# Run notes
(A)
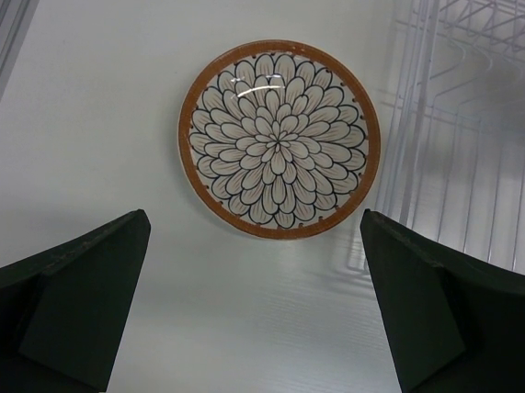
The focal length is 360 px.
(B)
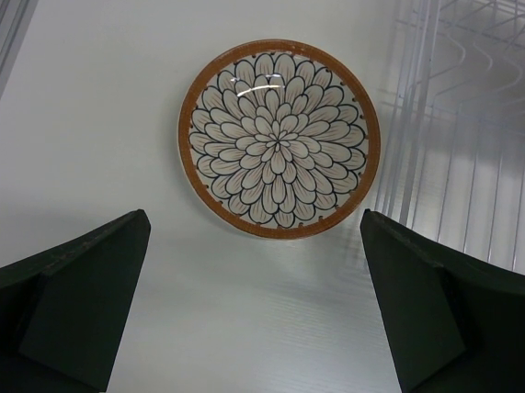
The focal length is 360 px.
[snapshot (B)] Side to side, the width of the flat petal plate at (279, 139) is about twenty-one centimetres.
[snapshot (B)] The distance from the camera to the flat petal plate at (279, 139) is thirty-eight centimetres.
